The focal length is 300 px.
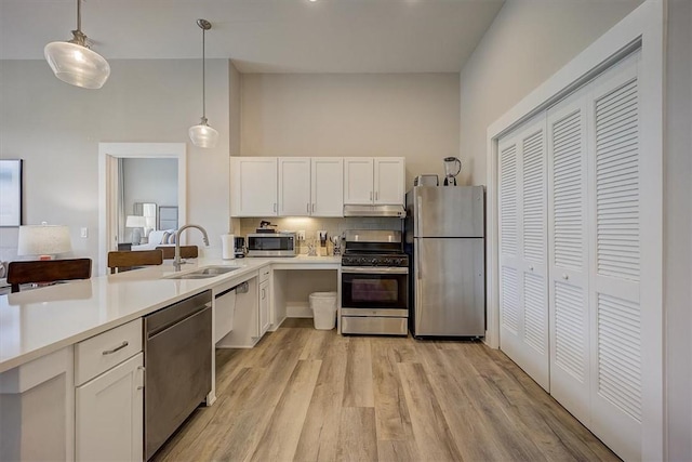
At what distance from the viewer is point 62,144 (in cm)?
368

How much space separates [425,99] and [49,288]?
4.11m

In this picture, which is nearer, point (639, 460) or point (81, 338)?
point (81, 338)

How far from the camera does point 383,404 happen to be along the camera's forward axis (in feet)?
6.66

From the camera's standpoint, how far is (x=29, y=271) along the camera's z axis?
6.73ft

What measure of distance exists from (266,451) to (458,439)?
1052mm

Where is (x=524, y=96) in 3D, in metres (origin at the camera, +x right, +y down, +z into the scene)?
(1.41, -1.06, 2.38)

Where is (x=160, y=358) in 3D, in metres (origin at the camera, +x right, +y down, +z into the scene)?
(-0.91, 0.63, 1.48)

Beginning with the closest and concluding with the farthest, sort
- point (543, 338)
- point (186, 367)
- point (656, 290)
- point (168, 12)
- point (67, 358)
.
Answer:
point (67, 358) < point (656, 290) < point (186, 367) < point (543, 338) < point (168, 12)

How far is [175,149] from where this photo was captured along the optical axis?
366cm

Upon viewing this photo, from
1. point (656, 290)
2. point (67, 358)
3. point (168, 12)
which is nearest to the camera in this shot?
point (67, 358)

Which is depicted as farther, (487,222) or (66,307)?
(487,222)

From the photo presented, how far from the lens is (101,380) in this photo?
1.14 metres

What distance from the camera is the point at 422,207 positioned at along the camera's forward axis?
3.17 meters

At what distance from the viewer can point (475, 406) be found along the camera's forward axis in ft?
6.55

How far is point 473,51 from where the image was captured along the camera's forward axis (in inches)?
136

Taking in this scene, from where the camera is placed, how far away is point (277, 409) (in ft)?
6.43

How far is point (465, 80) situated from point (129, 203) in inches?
235

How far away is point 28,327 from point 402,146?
3813 mm

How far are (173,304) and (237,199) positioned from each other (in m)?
2.35

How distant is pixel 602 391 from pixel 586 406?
191 millimetres

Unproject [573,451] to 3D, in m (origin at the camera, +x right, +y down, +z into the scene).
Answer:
(1.20, 1.16, 1.59)
